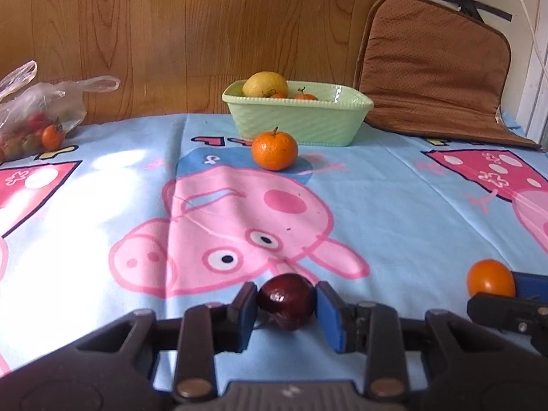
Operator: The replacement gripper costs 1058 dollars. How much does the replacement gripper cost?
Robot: The replacement gripper costs 1058 dollars.
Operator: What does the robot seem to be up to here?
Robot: It seems to be picking up or setting down a dark red, round piece of produce with its gripper.
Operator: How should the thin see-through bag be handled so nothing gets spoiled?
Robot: Lift it gently by its handles and avoid squeezing, so the produce inside doesn't get bruised.
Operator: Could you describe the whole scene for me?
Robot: A black gripper holds a dark red round item over a light blue cloth printed with pink cartoon pigs. Orange fruits sit on the cloth, with a pale green basket of fruit at the back and a clear bag of produce on the left. Behind them are a wood-grain surface and a brown padded item.
Operator: Of the tangerine seen at (274, 150) and the brown cushion seen at (436, 66), which sits deeper in the scene?
Robot: the brown cushion
Operator: Would you say the dark red cherry tomato seen at (286, 301) or the pale green basket seen at (298, 117) is farther from the camera?
Robot: the pale green basket
Operator: Judging by the image, how wide do you think the tangerine seen at (274, 150) is?
Robot: around 0.041 m
